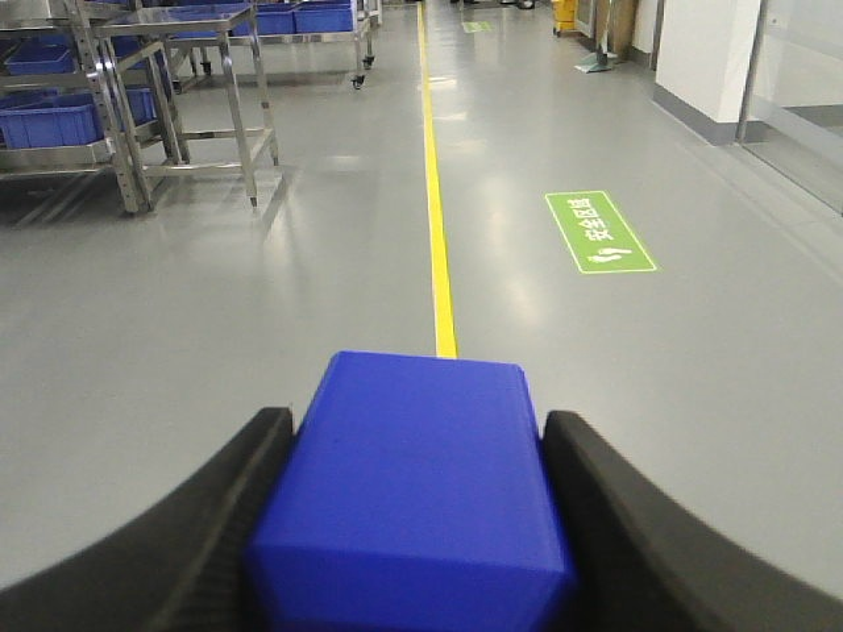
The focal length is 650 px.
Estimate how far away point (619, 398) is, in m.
1.657
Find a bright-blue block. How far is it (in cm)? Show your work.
Pixel: (408, 519)
Edges: (275, 490), (549, 492)
Span in pixels = sqrt((549 - 275)^2 + (492 - 490)^2) = 274 px
Physical span ≈ 4.0 cm
Distance from the camera = focal length * physical span / span in pixels = 650 * 4.0 / 274 = 9.5 cm
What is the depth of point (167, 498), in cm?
8.8
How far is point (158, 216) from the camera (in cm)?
284.3
